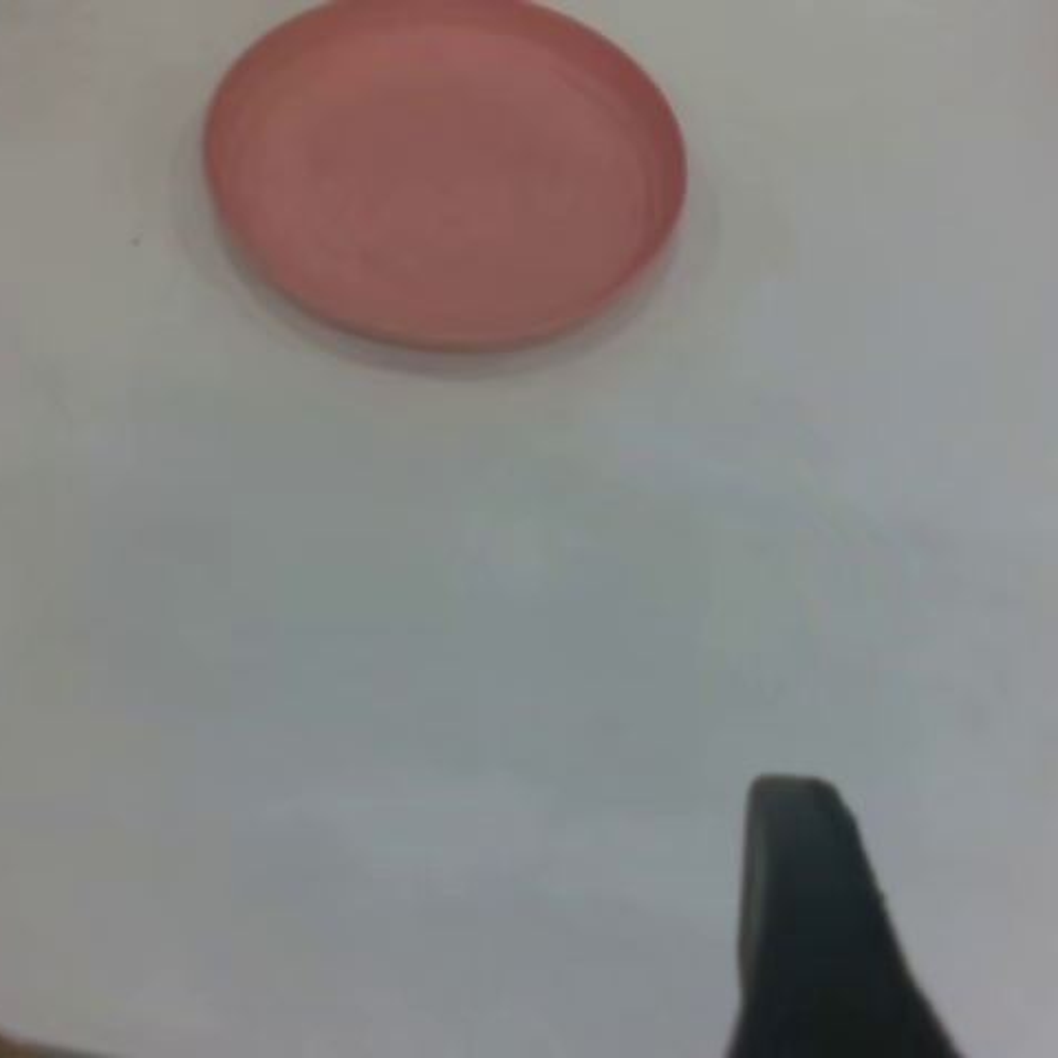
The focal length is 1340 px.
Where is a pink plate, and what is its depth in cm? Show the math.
Location: (444, 175)
Opposite edges: (208, 176), (684, 176)
Span in pixels = 684 - 208 = 476 px
True span ≈ 20.0 cm
Distance from the camera = focal length · true span / span in pixels = 1340 · 20.0 / 476 = 56.3 cm
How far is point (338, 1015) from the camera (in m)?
0.405
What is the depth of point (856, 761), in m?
0.458
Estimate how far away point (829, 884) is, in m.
0.102
